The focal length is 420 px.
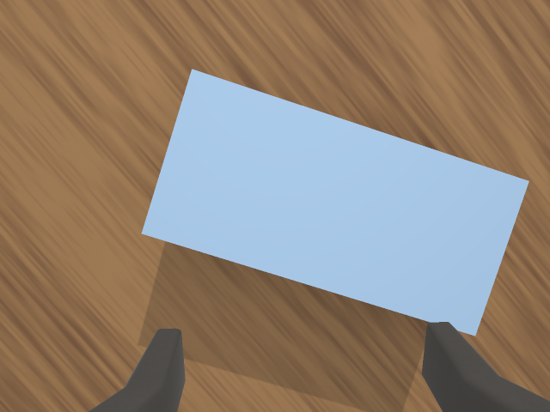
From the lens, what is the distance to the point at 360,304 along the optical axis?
0.214 metres

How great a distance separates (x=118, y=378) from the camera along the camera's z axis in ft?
0.691

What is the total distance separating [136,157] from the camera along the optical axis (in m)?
0.204

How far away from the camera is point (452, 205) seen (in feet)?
0.520

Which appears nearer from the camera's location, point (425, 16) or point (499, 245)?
point (499, 245)

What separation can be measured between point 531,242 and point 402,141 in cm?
11.1

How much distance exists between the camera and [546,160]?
213 mm

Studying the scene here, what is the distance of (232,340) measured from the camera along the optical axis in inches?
8.34

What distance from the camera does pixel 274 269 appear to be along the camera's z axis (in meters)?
0.157

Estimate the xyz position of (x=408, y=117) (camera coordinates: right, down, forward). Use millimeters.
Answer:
(66, -44, 209)

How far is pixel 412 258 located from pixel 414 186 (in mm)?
27

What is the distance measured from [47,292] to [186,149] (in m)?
0.114

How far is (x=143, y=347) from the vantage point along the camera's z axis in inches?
8.28

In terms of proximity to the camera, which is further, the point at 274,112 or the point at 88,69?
the point at 88,69

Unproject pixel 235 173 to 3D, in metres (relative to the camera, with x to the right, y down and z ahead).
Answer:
(-0.015, -0.012, 0.154)

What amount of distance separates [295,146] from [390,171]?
1.45 inches

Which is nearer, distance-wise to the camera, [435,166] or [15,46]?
[435,166]
